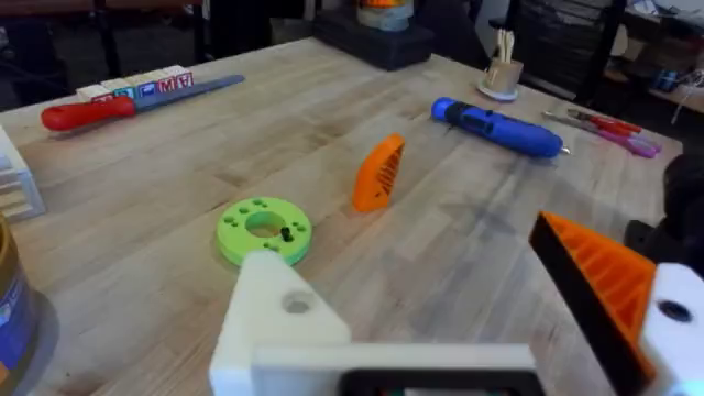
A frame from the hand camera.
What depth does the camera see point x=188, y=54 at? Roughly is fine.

102 in

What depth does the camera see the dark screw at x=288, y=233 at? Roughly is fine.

15 in

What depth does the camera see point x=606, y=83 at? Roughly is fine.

59 in

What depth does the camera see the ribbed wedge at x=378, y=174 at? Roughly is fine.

17 in

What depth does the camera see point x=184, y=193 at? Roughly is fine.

17 in

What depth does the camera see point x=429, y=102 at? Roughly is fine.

29 in

